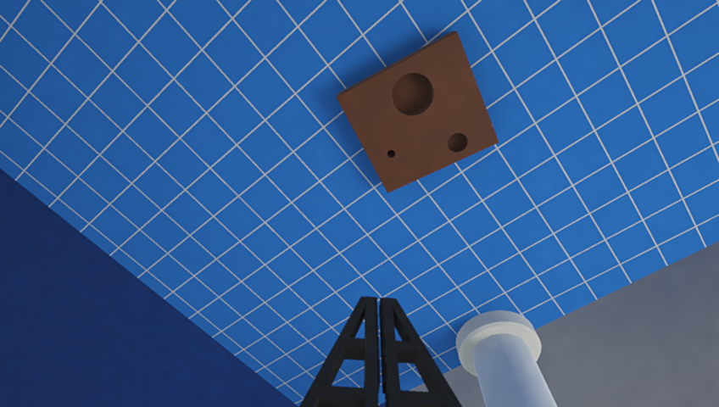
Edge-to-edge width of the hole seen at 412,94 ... 3 cm
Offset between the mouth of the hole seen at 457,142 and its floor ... 1 cm
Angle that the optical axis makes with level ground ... 64°
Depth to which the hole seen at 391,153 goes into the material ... 1 cm
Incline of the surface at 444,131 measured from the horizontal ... 0°
